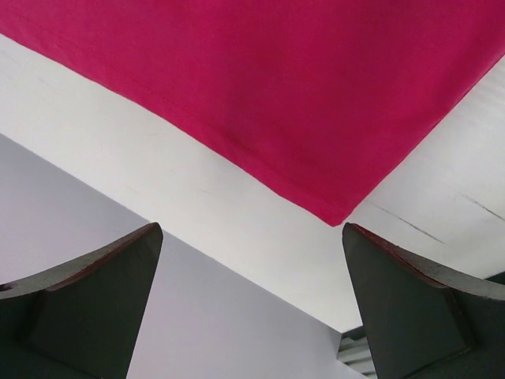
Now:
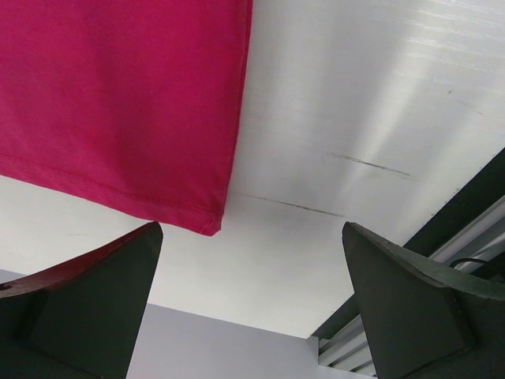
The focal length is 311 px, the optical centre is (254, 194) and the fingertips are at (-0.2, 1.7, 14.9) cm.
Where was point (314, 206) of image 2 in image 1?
[425, 229]
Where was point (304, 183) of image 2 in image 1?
[428, 210]
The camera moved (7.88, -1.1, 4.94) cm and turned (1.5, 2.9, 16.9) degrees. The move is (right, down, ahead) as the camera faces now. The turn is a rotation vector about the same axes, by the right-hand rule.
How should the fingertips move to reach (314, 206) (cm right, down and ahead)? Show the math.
Same point in image 1: (425, 229)
Lens distortion: small
Corrected for the turn = (425, 229) rotated by (-1.5, -2.9, -16.9) degrees = (409, 188)
Parallax in x = 409 - 314 = 95 px
Pixels from centre = 409 - 254 = 155 px
Depth = (focal length × move right - pixels from centre × move ahead) / parallax = (311 × 7.88 - 155 × 4.94) / 95 = (2450.68 - 765.7) / 95 = 1684.98 / 95 = 17.7 cm
Right of the camera = (x - centre x) × depth / focal length = (314 - 254) × 17.7 / 311 = 3.4 cm
Down from the camera = (y - centre y) × depth / focal length = (206 - 194) × 17.7 / 311 = 0.7 cm
Offset = (right, down, depth) - fingertips = (3.4, 0.7, 17.7) - (-0.2, 1.7, 14.9) = (3.6, -1.0, 2.8) cm
Between the fingers? no
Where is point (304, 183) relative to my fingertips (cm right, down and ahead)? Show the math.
Same point in image 1: (428, 210)
Lens distortion: small
Corrected for the turn = (428, 210) rotated by (-1.5, -2.9, -16.9) degrees = (406, 170)
Parallax in x = 406 - 304 = 102 px
Pixels from centre = 406 - 254 = 152 px
Depth = (focal length × move right - pixels from centre × move ahead) / parallax = (311 × 7.88 - 152 × 4.94) / 102 = (2450.68 - 750.88) / 102 = 1699.8 / 102 = 16.7 cm
Right of the camera = (x - centre x) × depth / focal length = (304 - 254) × 16.7 / 311 = 2.7 cm
Down from the camera = (y - centre y) × depth / focal length = (183 - 194) × 16.7 / 311 = -0.6 cm
Offset = (right, down, depth) - fingertips = (2.7, -0.6, 16.7) - (-0.2, 1.7, 14.9) = (2.9, -2.3, 1.8) cm
Between the fingers? no
